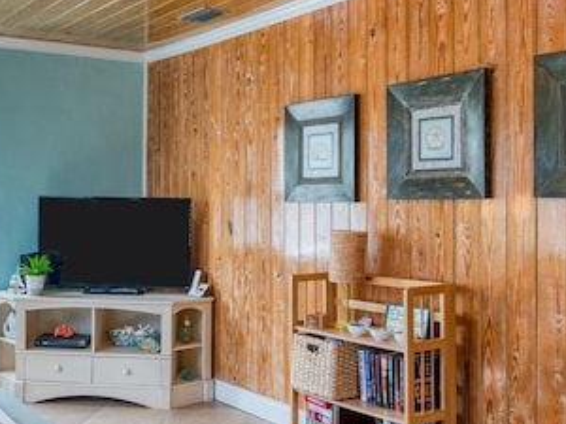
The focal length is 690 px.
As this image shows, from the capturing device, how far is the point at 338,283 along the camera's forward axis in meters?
3.67

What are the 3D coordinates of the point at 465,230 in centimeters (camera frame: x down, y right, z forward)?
(8, 79, 323)

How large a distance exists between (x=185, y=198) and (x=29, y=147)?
1.22 m

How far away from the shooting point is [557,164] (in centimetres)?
286

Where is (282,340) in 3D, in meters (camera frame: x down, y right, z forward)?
(0.76, -0.02, 4.18)

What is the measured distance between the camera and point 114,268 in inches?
181

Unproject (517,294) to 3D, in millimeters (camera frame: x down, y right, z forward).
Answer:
(340, 953, 3048)

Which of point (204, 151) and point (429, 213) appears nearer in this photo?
point (429, 213)

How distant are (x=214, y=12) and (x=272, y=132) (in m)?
0.82

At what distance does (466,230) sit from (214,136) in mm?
2025

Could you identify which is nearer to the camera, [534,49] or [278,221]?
[534,49]

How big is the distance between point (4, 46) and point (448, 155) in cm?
318

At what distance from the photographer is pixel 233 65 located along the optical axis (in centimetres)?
451

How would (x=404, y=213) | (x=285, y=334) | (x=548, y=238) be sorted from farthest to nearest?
1. (x=285, y=334)
2. (x=404, y=213)
3. (x=548, y=238)

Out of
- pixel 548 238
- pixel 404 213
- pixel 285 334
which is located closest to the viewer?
pixel 548 238

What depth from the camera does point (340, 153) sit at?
3.77 metres

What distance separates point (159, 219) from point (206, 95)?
3.03 feet

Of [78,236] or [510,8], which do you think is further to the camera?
[78,236]

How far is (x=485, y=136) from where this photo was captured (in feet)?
10.2

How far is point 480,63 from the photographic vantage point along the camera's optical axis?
3.15 m

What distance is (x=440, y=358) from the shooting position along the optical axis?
126 inches

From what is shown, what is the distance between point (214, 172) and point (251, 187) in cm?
41

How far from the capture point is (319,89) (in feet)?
12.9
